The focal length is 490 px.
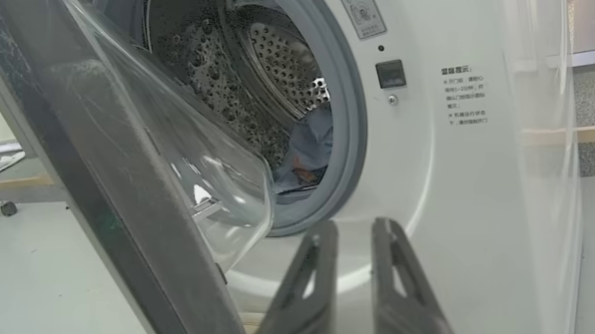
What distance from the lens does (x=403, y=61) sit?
1.213ft

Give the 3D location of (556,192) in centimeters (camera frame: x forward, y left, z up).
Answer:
(49.7, -27.5, -2.8)

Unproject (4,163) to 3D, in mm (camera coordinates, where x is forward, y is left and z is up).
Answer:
(2031, 1130, 17)

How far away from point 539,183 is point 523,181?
64 mm

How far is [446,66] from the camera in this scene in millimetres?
338

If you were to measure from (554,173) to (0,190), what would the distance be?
2012 millimetres

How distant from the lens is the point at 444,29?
32.6 centimetres

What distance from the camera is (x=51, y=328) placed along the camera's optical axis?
1.120 metres

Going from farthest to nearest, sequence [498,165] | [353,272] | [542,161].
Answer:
[353,272]
[542,161]
[498,165]

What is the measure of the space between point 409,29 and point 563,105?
329mm

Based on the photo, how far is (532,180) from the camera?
0.382 metres

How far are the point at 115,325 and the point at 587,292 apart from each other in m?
0.884

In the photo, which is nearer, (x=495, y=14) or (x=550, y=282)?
(x=495, y=14)

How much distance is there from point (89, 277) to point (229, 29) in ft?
2.499

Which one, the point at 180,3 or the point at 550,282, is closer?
the point at 550,282

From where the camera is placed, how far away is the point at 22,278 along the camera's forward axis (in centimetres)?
138.1

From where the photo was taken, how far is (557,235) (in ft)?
1.663

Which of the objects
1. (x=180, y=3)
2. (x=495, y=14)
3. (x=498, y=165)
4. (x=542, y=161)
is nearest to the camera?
(x=495, y=14)

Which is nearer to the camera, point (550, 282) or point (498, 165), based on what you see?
point (498, 165)

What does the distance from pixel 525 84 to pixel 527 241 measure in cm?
12.7

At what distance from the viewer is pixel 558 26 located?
0.525m

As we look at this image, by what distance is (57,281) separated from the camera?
1.296m

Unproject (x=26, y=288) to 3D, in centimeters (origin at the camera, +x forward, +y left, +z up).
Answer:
(133.0, 68.6, -31.0)
